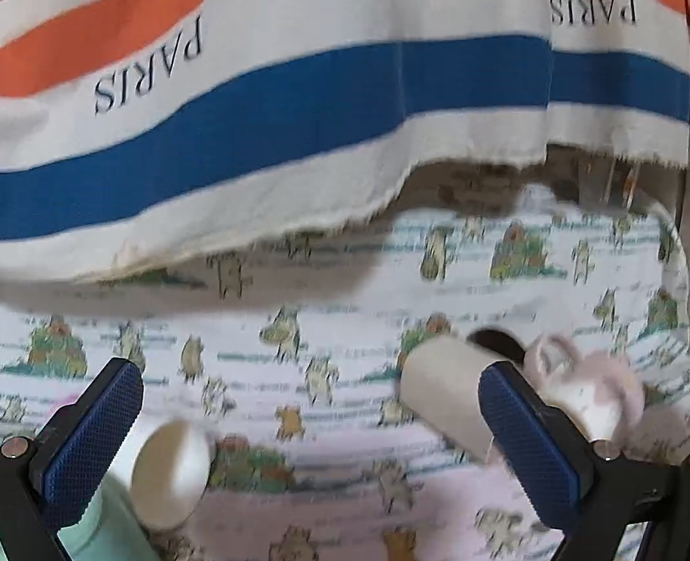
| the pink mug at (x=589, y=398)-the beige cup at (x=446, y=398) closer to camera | The pink mug |
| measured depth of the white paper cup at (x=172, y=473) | 247mm |
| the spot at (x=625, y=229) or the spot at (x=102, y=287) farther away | The spot at (x=625, y=229) |
